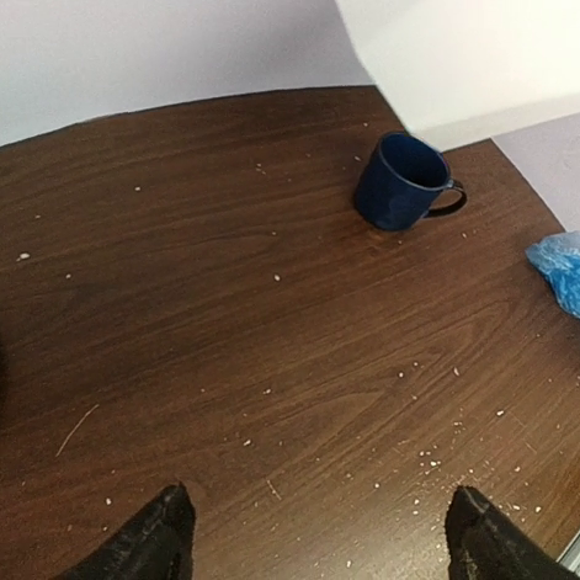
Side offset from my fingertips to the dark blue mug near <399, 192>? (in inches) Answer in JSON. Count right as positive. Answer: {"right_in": 3}
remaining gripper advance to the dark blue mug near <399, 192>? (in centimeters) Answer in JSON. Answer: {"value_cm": 36}
